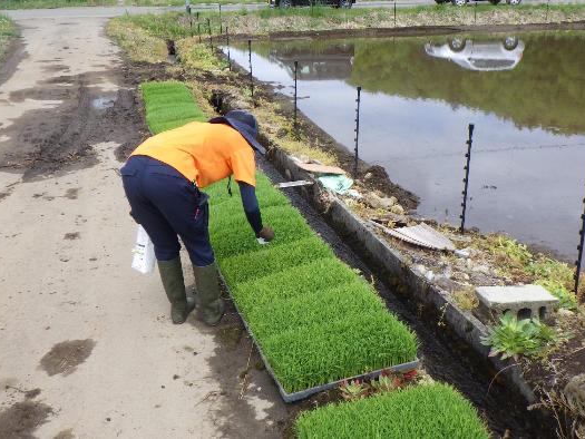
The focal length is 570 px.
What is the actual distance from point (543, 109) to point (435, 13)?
660 inches

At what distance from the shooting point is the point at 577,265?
5.07 meters

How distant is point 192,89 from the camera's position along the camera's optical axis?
13.8 meters

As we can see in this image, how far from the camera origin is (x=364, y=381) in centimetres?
412

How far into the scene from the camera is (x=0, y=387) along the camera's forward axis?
4.13 meters

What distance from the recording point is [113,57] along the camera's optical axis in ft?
61.2

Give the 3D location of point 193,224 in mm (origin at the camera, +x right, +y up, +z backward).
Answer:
(-753, -38, -4361)

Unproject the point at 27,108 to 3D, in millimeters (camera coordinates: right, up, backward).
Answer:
(-5826, 2437, -12706)

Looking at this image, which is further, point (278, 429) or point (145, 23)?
point (145, 23)

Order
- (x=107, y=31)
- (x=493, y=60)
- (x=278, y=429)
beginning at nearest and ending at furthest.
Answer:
(x=278, y=429)
(x=493, y=60)
(x=107, y=31)

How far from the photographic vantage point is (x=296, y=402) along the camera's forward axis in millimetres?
3958

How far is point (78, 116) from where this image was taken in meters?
12.0

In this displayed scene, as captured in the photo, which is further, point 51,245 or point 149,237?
point 51,245

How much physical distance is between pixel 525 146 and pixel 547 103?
12.6 ft

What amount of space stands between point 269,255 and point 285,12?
78.1 ft

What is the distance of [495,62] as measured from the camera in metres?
18.6

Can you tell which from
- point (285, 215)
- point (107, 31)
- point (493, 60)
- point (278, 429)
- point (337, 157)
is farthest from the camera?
point (107, 31)

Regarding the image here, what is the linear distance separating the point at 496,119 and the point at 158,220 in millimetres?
9475

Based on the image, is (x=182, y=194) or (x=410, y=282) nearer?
(x=182, y=194)

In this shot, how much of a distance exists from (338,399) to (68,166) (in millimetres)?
6638

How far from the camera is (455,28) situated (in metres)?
26.8

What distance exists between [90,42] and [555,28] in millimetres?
21299

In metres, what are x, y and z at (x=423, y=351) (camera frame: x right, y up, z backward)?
(1.11, -1.12, -4.80)
